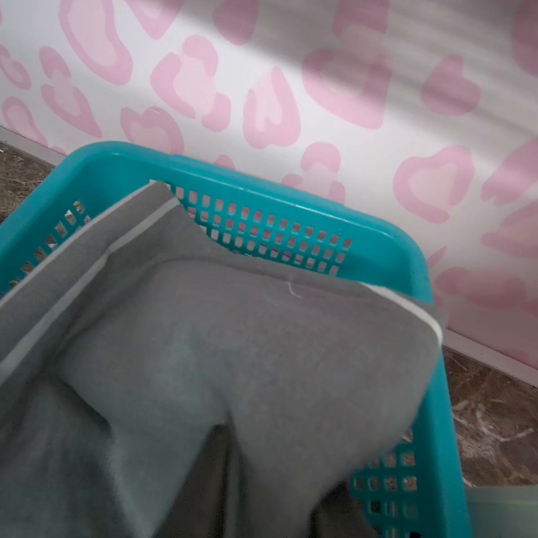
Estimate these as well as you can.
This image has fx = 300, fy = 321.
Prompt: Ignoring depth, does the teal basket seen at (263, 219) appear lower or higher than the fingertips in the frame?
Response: higher

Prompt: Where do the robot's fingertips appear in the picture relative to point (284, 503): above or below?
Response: above

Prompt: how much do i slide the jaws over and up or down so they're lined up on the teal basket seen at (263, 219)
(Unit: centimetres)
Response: right by 0.3, up by 1.4

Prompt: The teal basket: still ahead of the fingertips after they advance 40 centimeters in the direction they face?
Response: no

